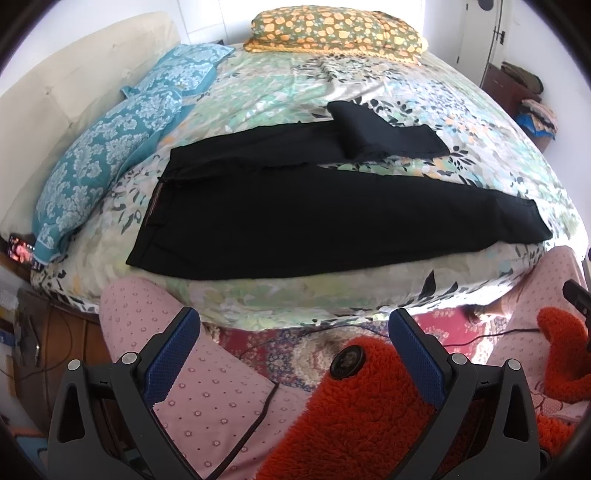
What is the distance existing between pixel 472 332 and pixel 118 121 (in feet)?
4.71

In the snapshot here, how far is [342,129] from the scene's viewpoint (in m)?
0.43

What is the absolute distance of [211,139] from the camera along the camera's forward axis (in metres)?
0.52

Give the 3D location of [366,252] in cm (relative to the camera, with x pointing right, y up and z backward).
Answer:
(10.9, -1.2, -32.3)

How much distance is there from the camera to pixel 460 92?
638mm

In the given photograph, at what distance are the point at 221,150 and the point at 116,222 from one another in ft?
1.01

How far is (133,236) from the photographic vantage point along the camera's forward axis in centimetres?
39.1

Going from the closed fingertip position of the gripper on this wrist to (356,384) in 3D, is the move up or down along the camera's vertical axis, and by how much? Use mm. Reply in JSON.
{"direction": "down", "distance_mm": 42}

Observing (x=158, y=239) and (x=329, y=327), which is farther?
(x=329, y=327)

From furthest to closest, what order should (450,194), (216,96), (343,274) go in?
(216,96) → (450,194) → (343,274)

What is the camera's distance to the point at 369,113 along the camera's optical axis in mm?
442

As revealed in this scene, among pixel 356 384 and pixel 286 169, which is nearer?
pixel 356 384

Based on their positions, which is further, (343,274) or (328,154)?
(328,154)

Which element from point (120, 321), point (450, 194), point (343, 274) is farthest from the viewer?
point (450, 194)

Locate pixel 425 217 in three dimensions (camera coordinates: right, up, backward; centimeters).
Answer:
(22.7, 4.5, -33.8)

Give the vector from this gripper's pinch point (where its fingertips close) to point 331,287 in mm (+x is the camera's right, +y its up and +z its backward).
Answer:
(55, -26, -185)

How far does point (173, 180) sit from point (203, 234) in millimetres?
174

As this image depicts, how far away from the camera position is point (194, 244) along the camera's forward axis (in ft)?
1.15

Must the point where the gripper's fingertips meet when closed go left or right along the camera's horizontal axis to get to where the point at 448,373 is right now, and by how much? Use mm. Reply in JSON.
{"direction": "right", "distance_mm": 54}

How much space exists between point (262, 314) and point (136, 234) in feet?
1.01

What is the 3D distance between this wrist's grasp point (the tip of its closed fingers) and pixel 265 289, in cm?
19.6

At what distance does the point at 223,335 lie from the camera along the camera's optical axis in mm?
684

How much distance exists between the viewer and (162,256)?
34.3cm

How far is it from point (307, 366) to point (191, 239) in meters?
0.53

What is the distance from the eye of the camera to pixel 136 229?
1.310ft

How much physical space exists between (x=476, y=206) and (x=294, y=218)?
14.33 inches

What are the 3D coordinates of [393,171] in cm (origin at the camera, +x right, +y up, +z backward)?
(20.5, 14.8, -41.4)
